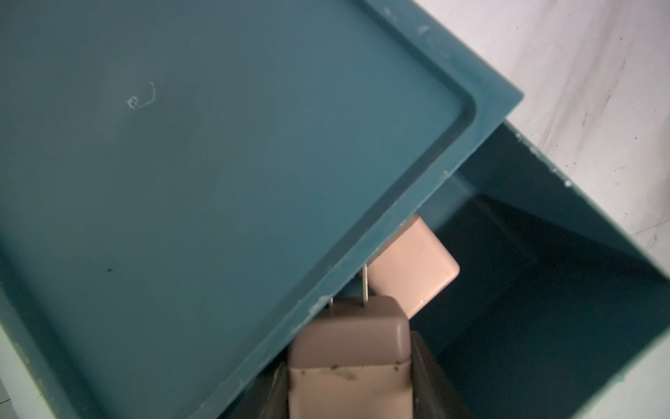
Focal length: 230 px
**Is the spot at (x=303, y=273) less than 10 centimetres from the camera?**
yes

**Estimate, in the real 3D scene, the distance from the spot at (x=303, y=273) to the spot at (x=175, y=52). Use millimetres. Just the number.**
90

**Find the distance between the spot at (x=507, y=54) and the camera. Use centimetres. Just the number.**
27

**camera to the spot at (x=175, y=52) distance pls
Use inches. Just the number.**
3

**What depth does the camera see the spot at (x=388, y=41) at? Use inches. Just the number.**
3

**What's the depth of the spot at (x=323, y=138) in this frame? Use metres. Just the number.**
0.08

